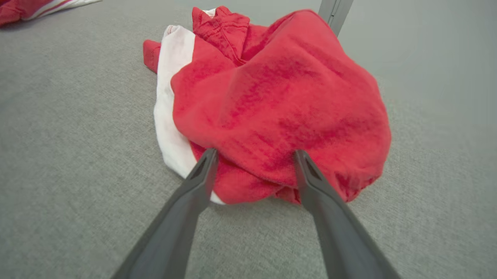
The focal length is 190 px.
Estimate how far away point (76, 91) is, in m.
0.180
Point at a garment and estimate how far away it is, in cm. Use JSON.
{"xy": [266, 94], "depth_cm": 11.2}
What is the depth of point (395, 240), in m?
0.124
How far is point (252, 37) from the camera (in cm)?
23.5
